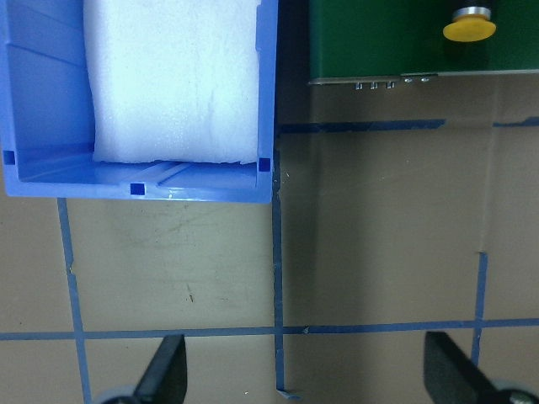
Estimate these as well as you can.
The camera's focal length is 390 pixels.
Fingertips to the yellow-capped button, what's the distance?
Options: 293 mm | 582 mm | 1153 mm
-> 293 mm
